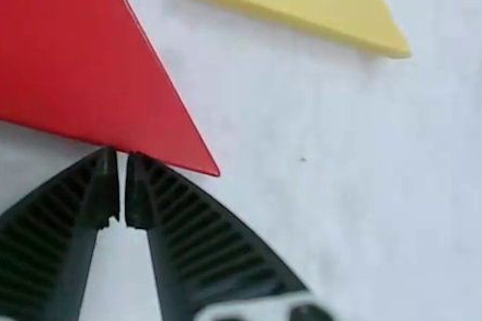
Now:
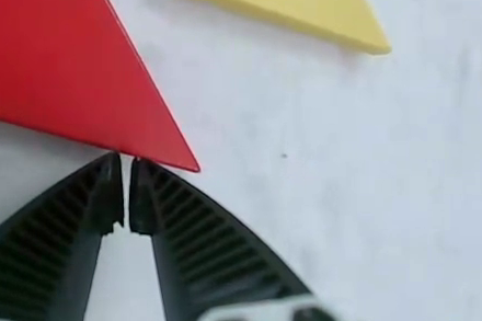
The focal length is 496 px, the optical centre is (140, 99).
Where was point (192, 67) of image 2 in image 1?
[211, 71]
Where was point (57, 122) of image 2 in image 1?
[79, 126]
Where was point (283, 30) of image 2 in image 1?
[302, 34]
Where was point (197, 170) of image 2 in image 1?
[217, 174]
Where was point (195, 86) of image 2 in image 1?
[214, 90]
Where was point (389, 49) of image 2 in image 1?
[409, 54]
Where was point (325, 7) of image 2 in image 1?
[345, 11]
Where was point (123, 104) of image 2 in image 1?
[143, 109]
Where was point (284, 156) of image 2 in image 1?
[302, 159]
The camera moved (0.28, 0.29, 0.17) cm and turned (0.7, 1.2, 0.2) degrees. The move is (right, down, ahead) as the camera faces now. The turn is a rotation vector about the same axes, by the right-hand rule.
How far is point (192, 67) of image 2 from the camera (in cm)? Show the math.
In image 1: (211, 71)
Lens distortion: small
With the camera's turn undone = (211, 71) rotated by (-0.7, -1.2, -0.2) degrees = (200, 77)
Parallax in y = 77 − 67 = 10 px
Pixels from centre = 77 − 99 = -22 px
Depth = (focal length × move down − pixels from centre × move ahead) / parallax = (496 × 0.29 − (-22) × 0.17) / 10 = (143.84 − (-3.74)) / 10 = 147.58 / 10 = 14.8 cm
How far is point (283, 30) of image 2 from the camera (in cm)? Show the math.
In image 1: (302, 34)
Lens distortion: small
With the camera's turn undone = (302, 34) rotated by (-0.7, -1.2, -0.2) degrees = (290, 40)
Parallax in y = 40 − 30 = 10 px
Pixels from centre = 40 − 99 = -59 px
Depth = (focal length × move down − pixels from centre × move ahead) / parallax = (496 × 0.29 − (-59) × 0.17) / 10 = (143.84 − (-10.03)) / 10 = 153.87 / 10 = 15.4 cm
